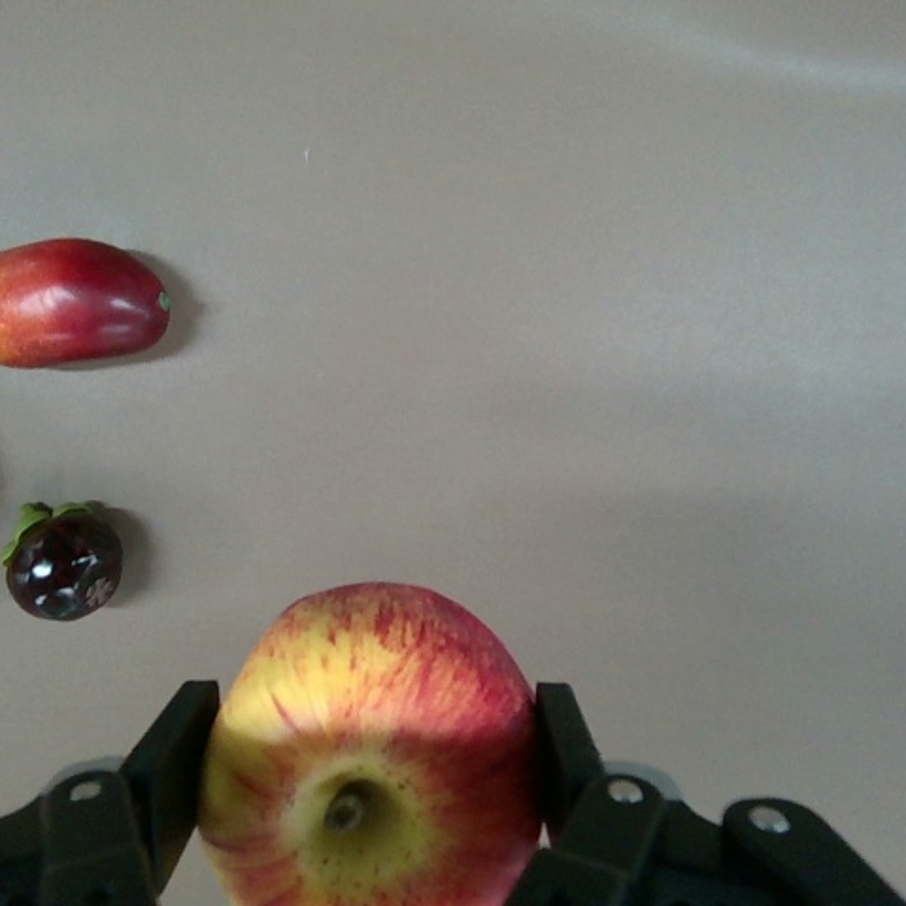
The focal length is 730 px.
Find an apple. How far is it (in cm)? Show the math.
Location: (370, 774)
Edges: (208, 744), (535, 744)
Size in pixels = 535 − 208 = 327 px
Actual size ≈ 5.9 cm
Depth = focal length × actual size ÷ size in pixels = 730 × 5.9 ÷ 327 = 13.2 cm
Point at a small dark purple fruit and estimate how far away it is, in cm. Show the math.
Location: (65, 552)
Edges: (63, 504), (63, 620)
Size in pixels = 620 − 504 = 116 px
Actual size ≈ 6.4 cm
Depth = focal length × actual size ÷ size in pixels = 730 × 6.4 ÷ 116 = 40.3 cm
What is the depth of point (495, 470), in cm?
44.0
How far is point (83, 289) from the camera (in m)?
0.365
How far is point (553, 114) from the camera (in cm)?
40.9
